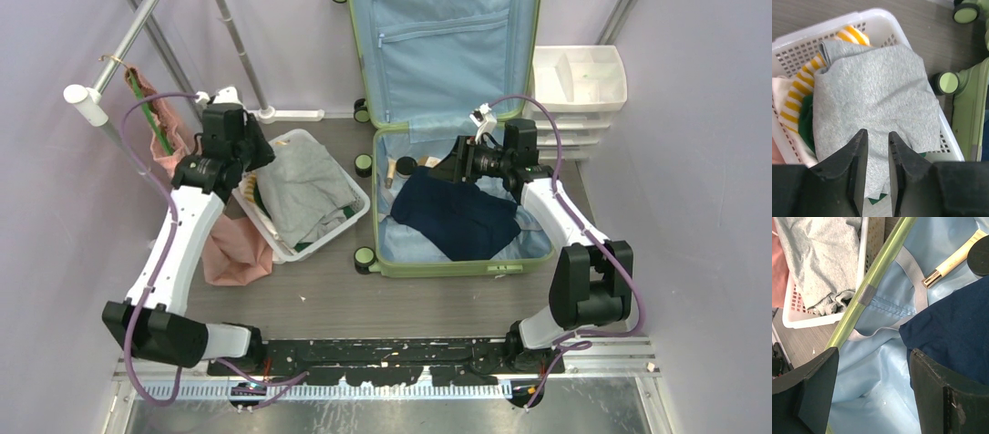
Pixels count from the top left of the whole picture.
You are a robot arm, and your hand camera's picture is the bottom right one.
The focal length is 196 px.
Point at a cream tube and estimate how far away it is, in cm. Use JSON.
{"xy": [952, 259], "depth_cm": 30.5}
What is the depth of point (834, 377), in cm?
13.8
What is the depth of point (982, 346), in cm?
25.7
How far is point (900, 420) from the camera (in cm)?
33.4
